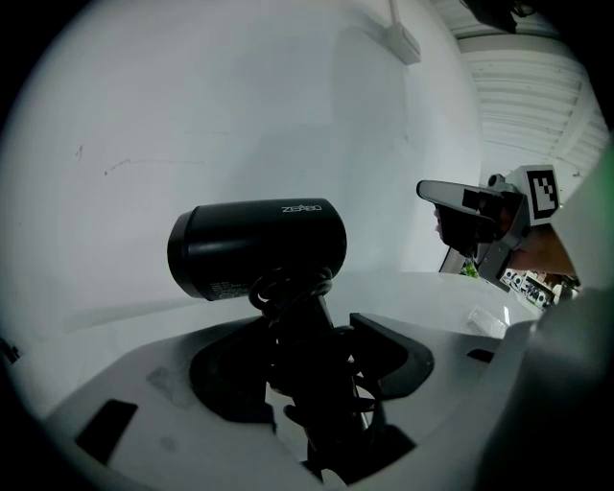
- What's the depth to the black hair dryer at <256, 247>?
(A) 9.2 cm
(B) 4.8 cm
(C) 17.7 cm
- (A)
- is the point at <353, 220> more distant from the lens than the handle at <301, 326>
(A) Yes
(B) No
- (A)
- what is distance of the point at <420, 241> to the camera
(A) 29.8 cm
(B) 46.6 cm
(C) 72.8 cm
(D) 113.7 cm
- (B)
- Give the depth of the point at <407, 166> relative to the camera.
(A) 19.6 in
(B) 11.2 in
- (B)
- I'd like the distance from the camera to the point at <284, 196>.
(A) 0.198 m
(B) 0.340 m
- (A)
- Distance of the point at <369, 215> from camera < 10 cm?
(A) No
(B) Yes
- (A)
